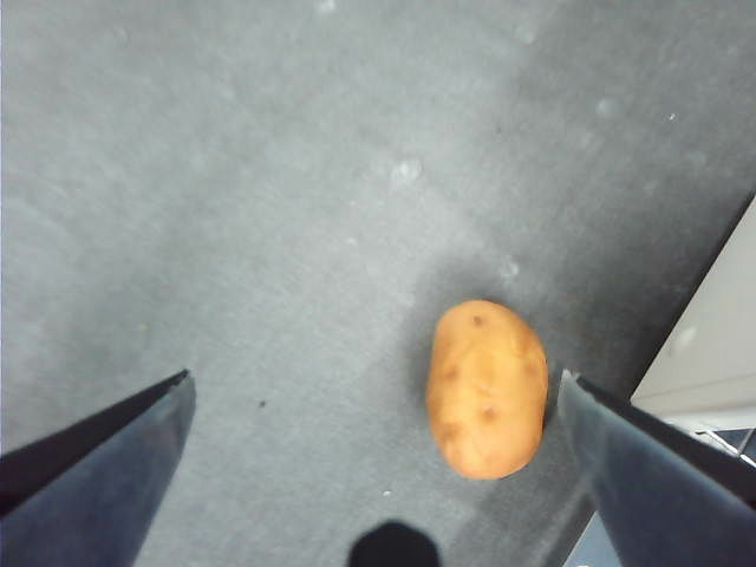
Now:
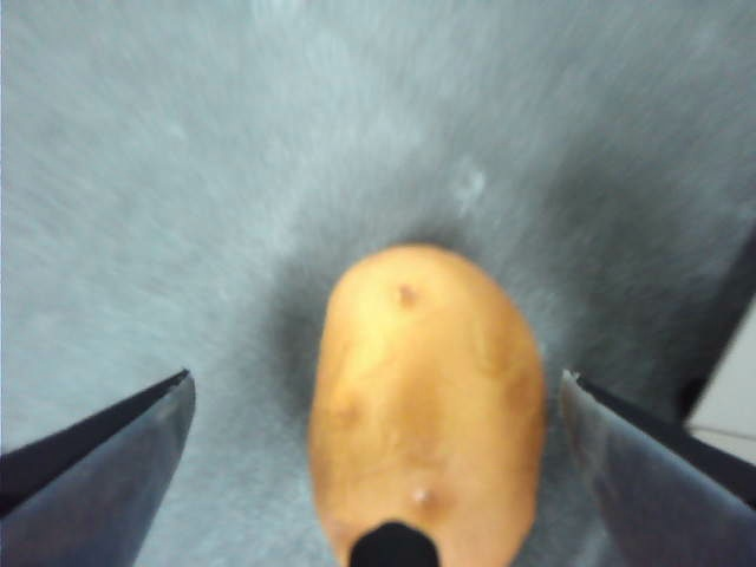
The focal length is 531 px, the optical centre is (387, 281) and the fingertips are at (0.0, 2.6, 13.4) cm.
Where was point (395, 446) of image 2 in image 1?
[473, 386]
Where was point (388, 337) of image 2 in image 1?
[468, 338]
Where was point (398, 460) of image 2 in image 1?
[475, 392]
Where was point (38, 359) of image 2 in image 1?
[282, 357]
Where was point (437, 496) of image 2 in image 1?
[493, 408]
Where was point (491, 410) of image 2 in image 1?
[519, 373]
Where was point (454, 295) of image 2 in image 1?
[500, 321]
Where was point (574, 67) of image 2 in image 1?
[570, 206]
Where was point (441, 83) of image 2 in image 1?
[493, 215]
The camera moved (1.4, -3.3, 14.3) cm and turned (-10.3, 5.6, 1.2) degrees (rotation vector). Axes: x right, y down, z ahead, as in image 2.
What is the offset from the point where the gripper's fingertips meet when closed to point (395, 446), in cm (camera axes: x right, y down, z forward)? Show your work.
Match in image 1: (473, 386)
Lens distortion: small
Without the rotation = (473, 386) rotated by (10.3, -5.6, -1.2) degrees = (420, 287)
Shift in y = 287 − 446 = -159 px
Pixels from centre = 287 − 281 = 6 px
Depth = (focal length × move down − pixels from centre × move ahead) / shift = (531 × (-3.3) − 6 × 14.3) / (-159) = (-1752.3 − 85.8) / (-159) = -1838.1 / (-159) = 11.6 cm
Right of the camera = (x − centre x) × depth / focal length = (395 − 387) × 11.6 / 531 = 0.2 cm
Down from the camera = (y − centre y) × depth / focal length = (446 − 281) × 11.6 / 531 = 3.6 cm
Offset = (right, down, depth) − fingertips = (0.2, 3.6, 11.6) − (0.0, 2.6, 13.4) = (0.2, 1.0, -1.8) cm
Between the fingers? yes
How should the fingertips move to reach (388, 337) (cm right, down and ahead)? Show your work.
Match in image 1: (468, 338)
Lens distortion: small
Without the rotation = (468, 338) rotated by (10.3, -5.6, -1.2) degrees = (415, 241)
Shift in y = 241 − 337 = -96 px
Pixels from centre = 241 − 281 = -40 px
Depth = (focal length × move down − pixels from centre × move ahead) / shift = (531 × (-3.3) − (-40) × 14.3) / (-96) = (-1752.3 − (-572)) / (-96) = -1180.3 / (-96) = 12.3 cm
Right of the camera = (x − centre x) × depth / focal length = (388 − 387) × 12.3 / 531 = 0.0 cm
Down from the camera = (y − centre y) × depth / focal length = (337 − 281) × 12.3 / 531 = 1.3 cm
Offset = (right, down, depth) − fingertips = (0.0, 1.3, 12.3) − (0.0, 2.6, 13.4) = (0.0, -1.3, -1.1) cm
Between the fingers? maybe
